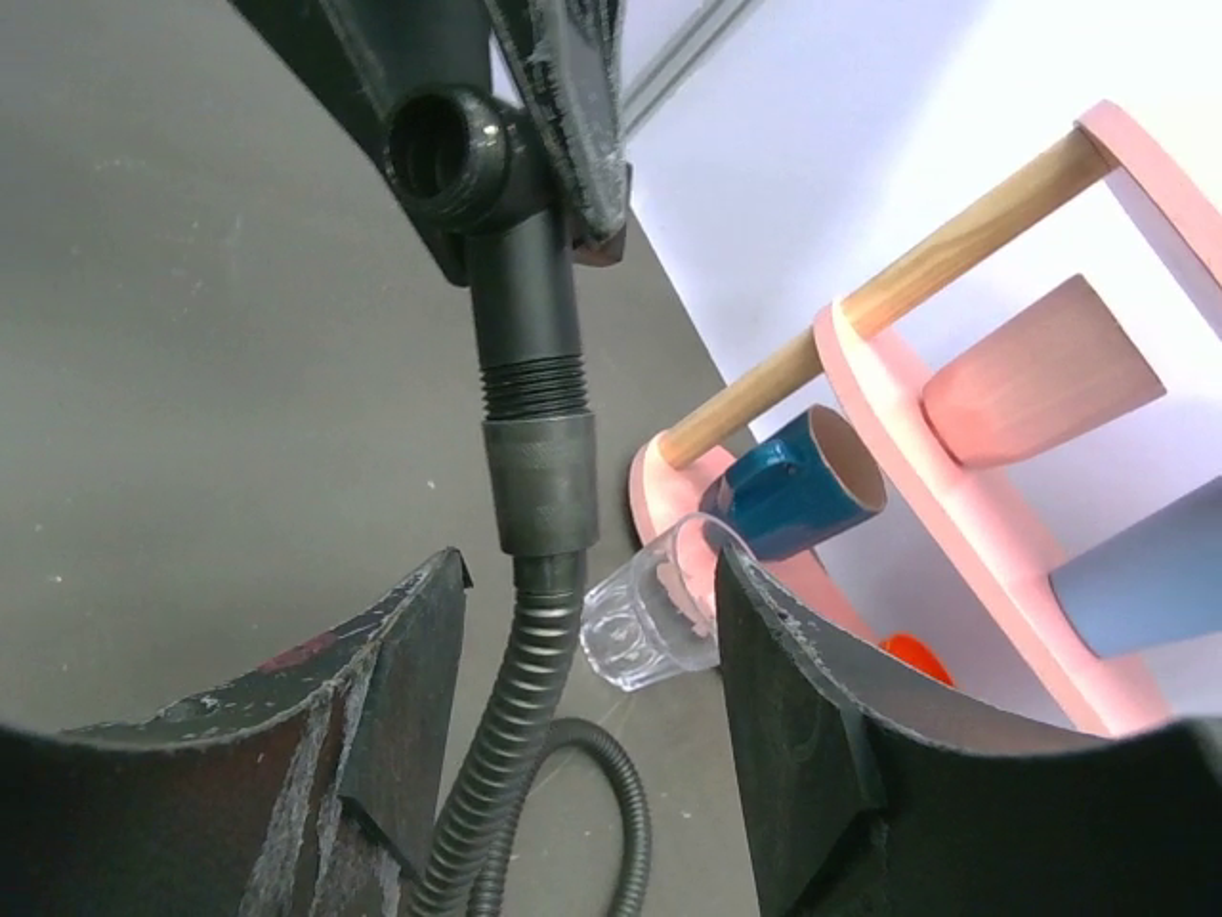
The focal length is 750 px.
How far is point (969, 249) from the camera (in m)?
0.419
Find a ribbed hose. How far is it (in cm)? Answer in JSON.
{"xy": [569, 734], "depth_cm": 38.7}
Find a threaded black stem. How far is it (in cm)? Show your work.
Location: (545, 386)
Edge pixels: (486, 394), (584, 383)
Span in pixels = √((584 - 486)² + (394 - 383)²) = 99 px
Physical span ≈ 1.8 cm
Depth = focal length × physical span / span in pixels = 750 × 1.8 / 99 = 13.6 cm
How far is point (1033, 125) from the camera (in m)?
0.629
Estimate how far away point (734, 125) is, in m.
0.804
